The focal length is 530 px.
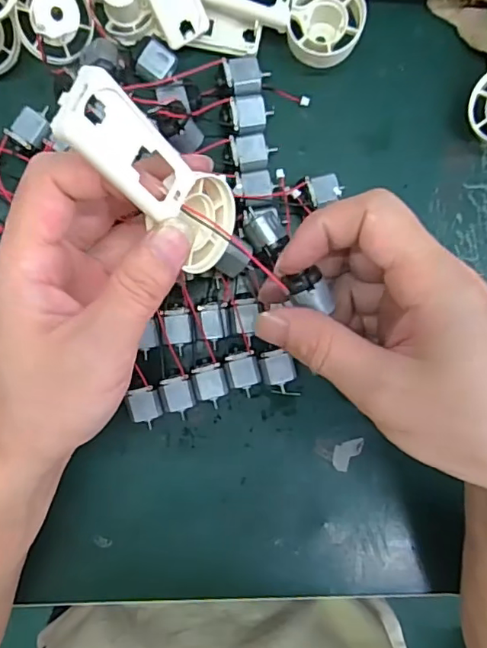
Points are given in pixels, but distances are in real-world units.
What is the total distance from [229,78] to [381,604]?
43.2cm

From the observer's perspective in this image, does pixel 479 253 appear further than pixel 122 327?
Yes

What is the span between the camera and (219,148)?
30.6cm

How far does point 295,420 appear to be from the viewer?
0.32 meters

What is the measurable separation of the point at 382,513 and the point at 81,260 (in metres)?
0.23

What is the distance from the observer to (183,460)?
0.31 m

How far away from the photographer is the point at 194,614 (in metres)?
0.36

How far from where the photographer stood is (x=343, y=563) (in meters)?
0.32

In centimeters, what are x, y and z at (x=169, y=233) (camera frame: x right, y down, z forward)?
(-2.8, -3.3, 20.4)

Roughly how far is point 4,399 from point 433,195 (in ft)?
0.85

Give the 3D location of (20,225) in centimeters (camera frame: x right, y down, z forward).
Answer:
(-8.1, -3.5, 19.2)

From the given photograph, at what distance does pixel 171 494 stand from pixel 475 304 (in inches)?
8.15

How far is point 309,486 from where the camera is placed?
12.39 inches

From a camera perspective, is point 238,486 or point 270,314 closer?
point 270,314

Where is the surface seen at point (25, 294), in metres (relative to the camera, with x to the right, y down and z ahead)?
(-0.080, -0.010, 0.193)

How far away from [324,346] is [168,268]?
0.223 ft

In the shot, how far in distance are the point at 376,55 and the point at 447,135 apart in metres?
0.06

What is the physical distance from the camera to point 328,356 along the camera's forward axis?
21.0cm

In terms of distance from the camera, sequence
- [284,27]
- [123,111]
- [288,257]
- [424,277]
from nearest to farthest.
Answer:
1. [123,111]
2. [424,277]
3. [288,257]
4. [284,27]

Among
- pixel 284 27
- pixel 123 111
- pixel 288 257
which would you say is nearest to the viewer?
pixel 123 111

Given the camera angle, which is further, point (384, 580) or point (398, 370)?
point (384, 580)

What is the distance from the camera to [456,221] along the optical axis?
32.6 centimetres

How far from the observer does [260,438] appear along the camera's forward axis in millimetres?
312
